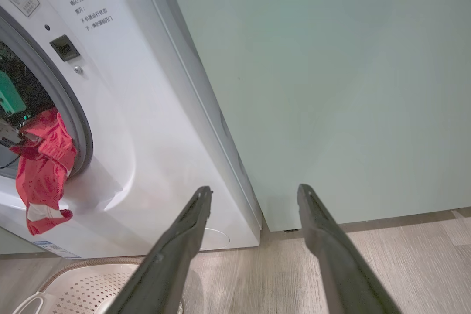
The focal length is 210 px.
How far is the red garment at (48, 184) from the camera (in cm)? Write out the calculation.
True size ≈ 17.0 cm
Opposite edges: (38, 114), (55, 225)
Apparent size = √((55 - 38)² + (225 - 114)²) = 112 px
Depth = focal length · true size / apparent size = 210 · 17.0 / 112 = 31.9 cm
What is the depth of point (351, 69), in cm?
21.5
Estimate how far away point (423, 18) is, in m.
0.18
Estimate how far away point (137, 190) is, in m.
0.35
